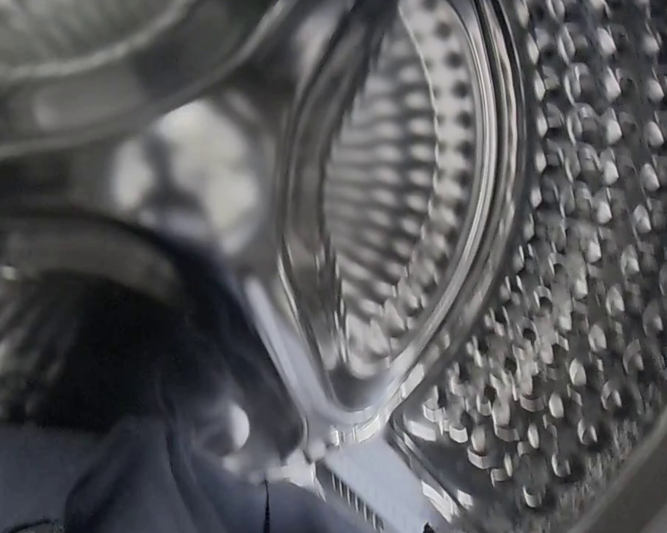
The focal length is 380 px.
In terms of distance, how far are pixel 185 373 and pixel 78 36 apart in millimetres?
211

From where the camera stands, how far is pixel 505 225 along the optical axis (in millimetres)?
313

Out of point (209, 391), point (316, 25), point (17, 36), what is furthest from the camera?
point (209, 391)

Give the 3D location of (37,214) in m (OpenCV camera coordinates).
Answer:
(-0.153, -0.035, 0.164)

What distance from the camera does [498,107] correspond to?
296 millimetres

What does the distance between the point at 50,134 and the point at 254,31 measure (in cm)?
11.6

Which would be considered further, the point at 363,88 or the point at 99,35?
the point at 363,88

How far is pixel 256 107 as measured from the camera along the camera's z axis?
0.645ft

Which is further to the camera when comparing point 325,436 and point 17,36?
point 325,436

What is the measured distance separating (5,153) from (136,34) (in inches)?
3.53

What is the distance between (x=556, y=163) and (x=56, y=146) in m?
0.328

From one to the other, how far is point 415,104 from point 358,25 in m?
0.075

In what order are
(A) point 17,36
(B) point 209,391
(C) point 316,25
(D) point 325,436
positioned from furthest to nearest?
1. (D) point 325,436
2. (B) point 209,391
3. (C) point 316,25
4. (A) point 17,36

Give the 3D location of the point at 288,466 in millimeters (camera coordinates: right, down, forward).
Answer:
(-33, 170, 296)

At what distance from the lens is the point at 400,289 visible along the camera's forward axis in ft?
1.036

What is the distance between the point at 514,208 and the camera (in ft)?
1.015

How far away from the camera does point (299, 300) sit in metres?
0.252

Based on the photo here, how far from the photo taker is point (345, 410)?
312 millimetres

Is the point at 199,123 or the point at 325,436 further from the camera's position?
the point at 325,436

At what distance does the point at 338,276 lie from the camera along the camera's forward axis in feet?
0.889

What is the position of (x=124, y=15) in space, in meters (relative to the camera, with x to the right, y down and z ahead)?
(-0.094, -0.131, 0.157)

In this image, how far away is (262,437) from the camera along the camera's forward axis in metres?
0.287
